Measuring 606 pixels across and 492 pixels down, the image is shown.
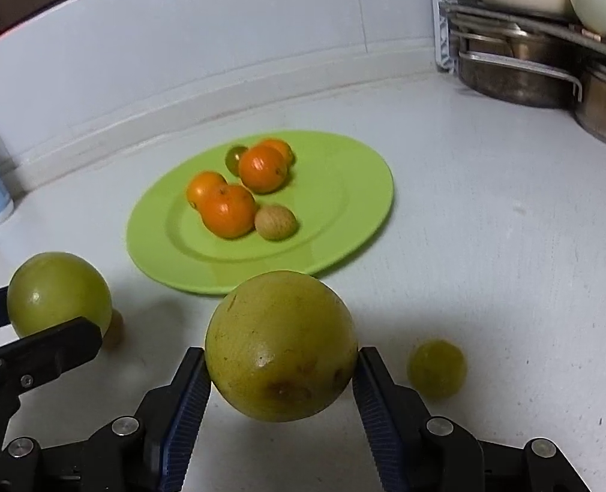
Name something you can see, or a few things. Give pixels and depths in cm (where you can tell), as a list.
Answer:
- small brown fruit (114, 328)
- small green fruit (437, 368): 15.3 cm
- yellow-green fruit (281, 344): 9.6 cm

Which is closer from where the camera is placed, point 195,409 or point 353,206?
point 195,409

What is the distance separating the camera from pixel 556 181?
0.28m

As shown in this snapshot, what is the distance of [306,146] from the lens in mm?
353

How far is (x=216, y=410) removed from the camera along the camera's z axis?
17.5 cm

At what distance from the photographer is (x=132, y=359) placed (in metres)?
0.21

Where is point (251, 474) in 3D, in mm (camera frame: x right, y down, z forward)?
(-23, 106, 147)

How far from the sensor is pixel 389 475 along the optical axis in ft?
0.24

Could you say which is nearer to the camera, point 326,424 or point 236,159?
point 326,424

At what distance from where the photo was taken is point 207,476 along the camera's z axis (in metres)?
0.15

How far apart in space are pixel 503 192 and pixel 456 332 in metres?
0.15

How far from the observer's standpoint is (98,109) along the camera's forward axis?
45.1 cm

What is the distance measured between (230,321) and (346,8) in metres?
0.54

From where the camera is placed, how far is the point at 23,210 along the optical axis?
0.42 m

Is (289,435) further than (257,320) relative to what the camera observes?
Yes

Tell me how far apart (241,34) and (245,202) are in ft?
1.10

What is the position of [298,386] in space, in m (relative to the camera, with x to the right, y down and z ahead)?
(-0.001, 0.038, 0.095)

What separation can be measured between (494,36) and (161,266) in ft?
1.56
